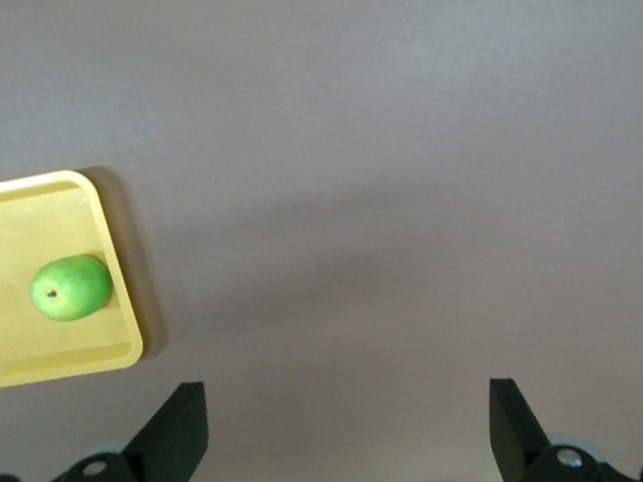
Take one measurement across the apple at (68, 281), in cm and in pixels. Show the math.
Actual span ≈ 7.7 cm
Edge pixels: (61, 258), (81, 318)
Span in the image = √((81 − 61)² + (318 − 258)²) = 63 px
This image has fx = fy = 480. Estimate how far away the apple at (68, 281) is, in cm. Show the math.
Distance = focal length × actual span ÷ span in the image = 480 × 7.7 ÷ 63 = 58.7 cm
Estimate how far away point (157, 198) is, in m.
0.604
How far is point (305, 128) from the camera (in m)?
0.574
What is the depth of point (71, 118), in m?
0.587
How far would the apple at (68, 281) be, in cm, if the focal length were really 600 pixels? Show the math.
Distance = focal length × actual span ÷ span in the image = 600 × 7.7 ÷ 63 = 73.3 cm
